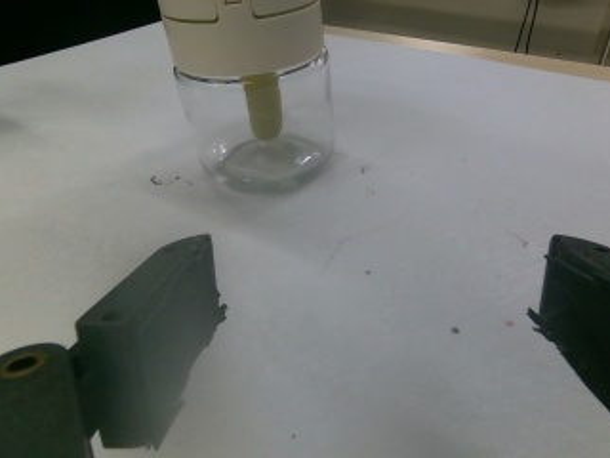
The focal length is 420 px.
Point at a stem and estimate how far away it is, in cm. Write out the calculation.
Location: (262, 105)
Edges: (259, 76), (270, 140)
Size in pixels = √((270 - 259)² + (140 - 76)²) = 65 px
Physical size ≈ 3.3 cm
Distance = focal length × physical size / size in pixels = 420 × 3.3 / 65 = 21.3 cm
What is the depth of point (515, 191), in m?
0.23
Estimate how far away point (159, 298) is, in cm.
7.1
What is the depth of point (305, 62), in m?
0.21
